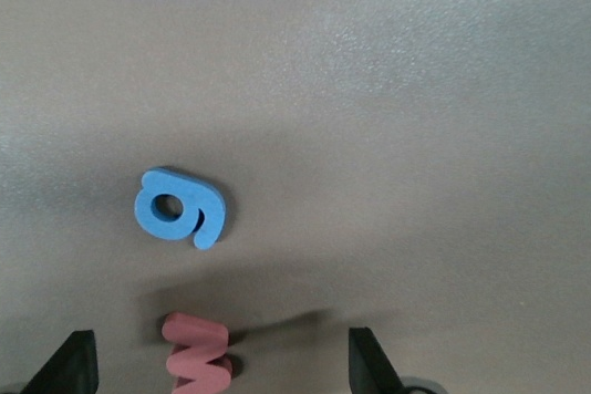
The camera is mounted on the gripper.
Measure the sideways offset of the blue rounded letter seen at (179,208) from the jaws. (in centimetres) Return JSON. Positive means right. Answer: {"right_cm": -1.6}
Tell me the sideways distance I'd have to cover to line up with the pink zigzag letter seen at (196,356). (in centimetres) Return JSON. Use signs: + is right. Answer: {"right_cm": -1.0}
